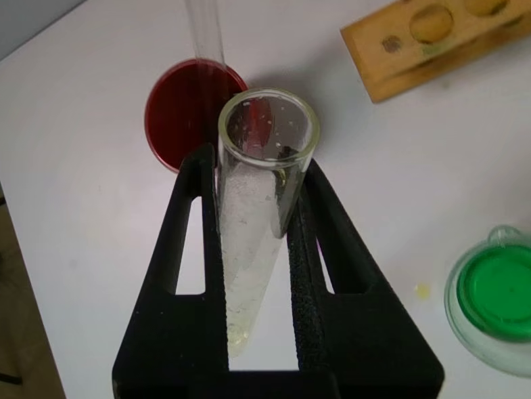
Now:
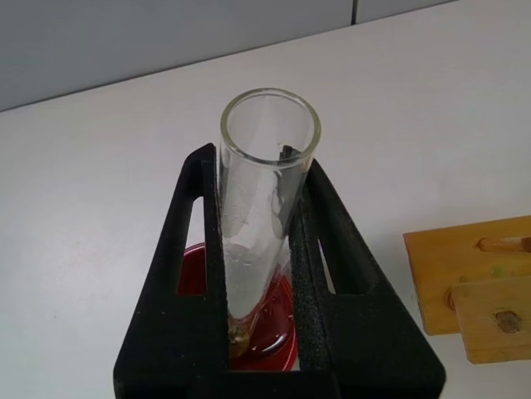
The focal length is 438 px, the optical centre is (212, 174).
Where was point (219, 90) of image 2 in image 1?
out of view
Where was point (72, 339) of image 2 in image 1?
[116, 198]
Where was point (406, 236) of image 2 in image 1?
[344, 34]
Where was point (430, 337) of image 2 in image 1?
[380, 107]
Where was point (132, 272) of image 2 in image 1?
hidden
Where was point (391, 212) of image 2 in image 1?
[331, 20]
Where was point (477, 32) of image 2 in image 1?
out of view
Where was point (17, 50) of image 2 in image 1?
out of view
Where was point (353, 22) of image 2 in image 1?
out of view
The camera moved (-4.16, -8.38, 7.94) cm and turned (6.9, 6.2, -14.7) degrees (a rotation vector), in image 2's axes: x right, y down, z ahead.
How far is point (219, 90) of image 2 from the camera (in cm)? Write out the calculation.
Match in image 1: out of view, so can't triangulate
Estimated depth ≈ 35.0 cm
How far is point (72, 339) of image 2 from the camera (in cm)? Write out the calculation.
Match in image 1: (116, 198)
Lens distortion: small
With the camera's turn undone = (116, 198) rotated by (-6.9, -6.2, 14.7) degrees = (54, 220)
Parallax in y = 220 - 339 = -119 px
Pixels from centre = 220 - 174 = 46 px
Depth = (focal length · move down - pixels from centre · move ahead) / parallax = (438 · (-8.38) - 46 · 7.94) / (-119) = (-3670.44 - 365.24) / (-119) = -4035.68 / (-119) = 33.9 cm
